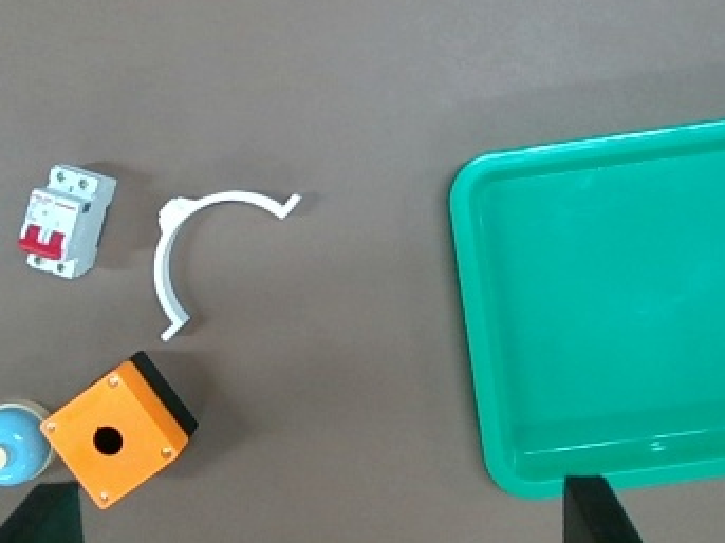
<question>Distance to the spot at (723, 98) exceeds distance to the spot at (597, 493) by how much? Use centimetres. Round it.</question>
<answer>46 cm</answer>
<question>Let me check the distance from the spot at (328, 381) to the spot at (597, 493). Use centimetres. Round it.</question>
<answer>52 cm</answer>
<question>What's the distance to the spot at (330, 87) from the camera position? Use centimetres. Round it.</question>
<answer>62 cm</answer>
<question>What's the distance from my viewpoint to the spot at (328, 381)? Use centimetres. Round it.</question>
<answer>66 cm</answer>
